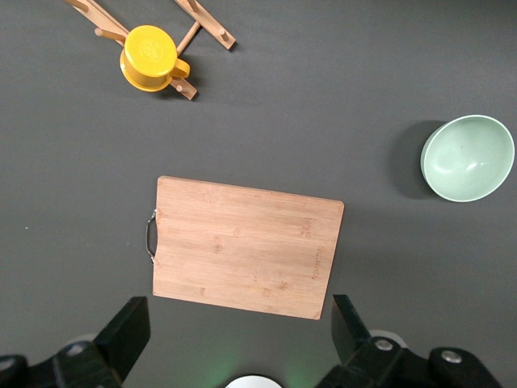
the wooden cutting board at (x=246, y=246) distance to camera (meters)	0.574
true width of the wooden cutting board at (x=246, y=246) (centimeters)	32.6
